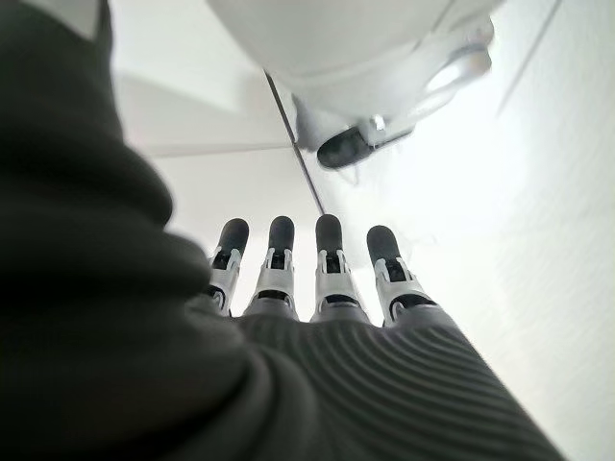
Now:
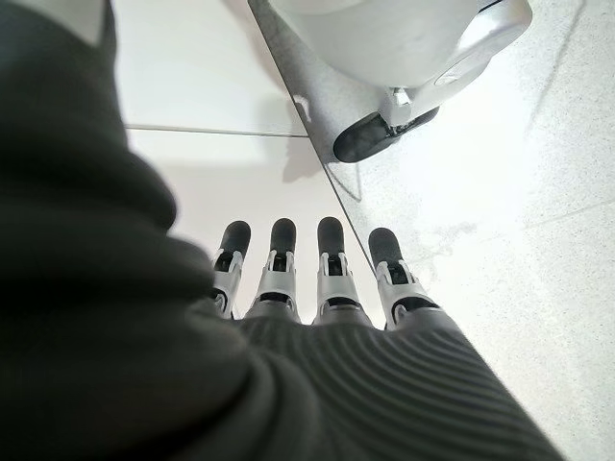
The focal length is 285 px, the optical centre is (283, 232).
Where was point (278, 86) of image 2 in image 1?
[268, 94]
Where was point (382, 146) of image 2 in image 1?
[362, 156]
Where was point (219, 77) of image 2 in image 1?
[211, 91]
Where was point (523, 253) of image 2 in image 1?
[484, 261]
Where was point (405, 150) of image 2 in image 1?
[383, 160]
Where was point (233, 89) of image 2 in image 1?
[224, 102]
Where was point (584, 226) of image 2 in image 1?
[540, 240]
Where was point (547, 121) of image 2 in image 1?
[513, 143]
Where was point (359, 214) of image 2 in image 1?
[340, 218]
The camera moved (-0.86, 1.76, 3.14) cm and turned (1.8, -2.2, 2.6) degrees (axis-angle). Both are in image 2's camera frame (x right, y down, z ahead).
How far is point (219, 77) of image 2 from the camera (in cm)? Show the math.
Same point in image 1: (211, 91)
Lens distortion: small
Corrected for the turn = (211, 91) rotated by (-1.8, 2.2, -2.6) degrees = (218, 106)
Shift in y = 106 - 77 = 29 px
Pixels from centre = 106 - 232 = -126 px
Depth = (focal length * move down - pixels from centre * move ahead) / shift = (285 * 1.76 - (-126) * 3.14) / 29 = (501.6 - (-395.64)) / 29 = 897.24 / 29 = 30.9 cm
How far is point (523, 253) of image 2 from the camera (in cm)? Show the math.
Same point in image 1: (484, 261)
Lens distortion: small
Corrected for the turn = (484, 261) rotated by (-1.8, 2.2, -2.6) degrees = (503, 261)
Shift in x = 503 - 523 = -20 px
Pixels from centre = 503 - 283 = 220 px
Depth = (focal length * move right - pixels from centre * move ahead) / shift = (285 * (-0.86) - 220 * 3.14) / (-20) = (-245.1 - 690.8) / (-20) = -935.9 / (-20) = 46.8 cm
